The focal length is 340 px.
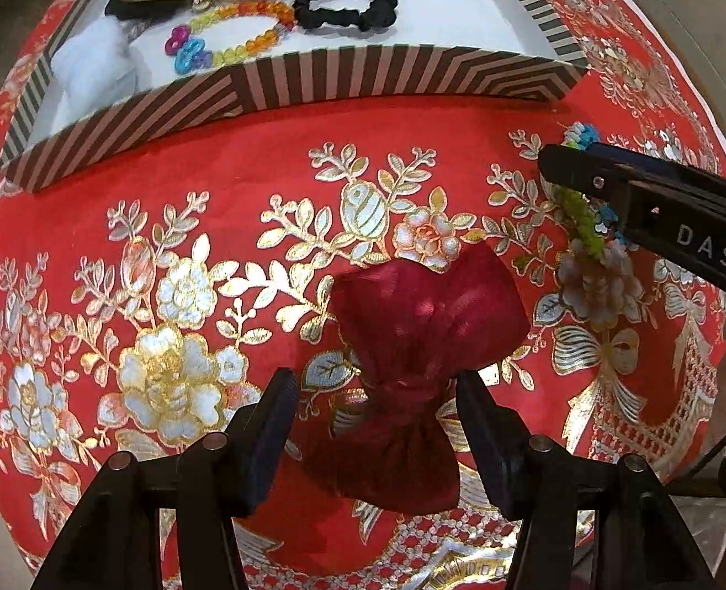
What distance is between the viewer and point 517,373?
135mm

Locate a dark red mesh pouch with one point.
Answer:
[418, 354]

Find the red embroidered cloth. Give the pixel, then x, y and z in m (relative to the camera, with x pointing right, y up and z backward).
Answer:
(213, 184), at (-0.066, 0.049, -0.134)

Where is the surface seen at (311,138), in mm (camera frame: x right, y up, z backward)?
(-24, 70, -141)

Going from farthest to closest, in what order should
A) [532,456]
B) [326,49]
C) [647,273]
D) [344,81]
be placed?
[647,273]
[344,81]
[326,49]
[532,456]

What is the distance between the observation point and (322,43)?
0.15 meters

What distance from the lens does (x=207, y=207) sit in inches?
5.22

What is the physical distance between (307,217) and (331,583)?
16.5 centimetres

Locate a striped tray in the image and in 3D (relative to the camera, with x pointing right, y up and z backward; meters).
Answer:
(408,73), at (0.020, 0.100, -0.129)

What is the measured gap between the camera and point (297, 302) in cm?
13.1

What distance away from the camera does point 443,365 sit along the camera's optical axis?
11.1 centimetres

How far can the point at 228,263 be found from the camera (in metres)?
0.13

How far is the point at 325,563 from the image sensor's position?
115 mm

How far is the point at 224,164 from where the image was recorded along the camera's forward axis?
136 mm

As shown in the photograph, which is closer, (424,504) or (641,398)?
(424,504)

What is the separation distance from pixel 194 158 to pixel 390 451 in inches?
5.85

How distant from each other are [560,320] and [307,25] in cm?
20.3

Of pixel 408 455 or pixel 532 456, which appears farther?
pixel 408 455

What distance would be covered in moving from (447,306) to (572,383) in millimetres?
85

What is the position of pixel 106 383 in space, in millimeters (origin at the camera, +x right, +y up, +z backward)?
(-116, -39, -118)
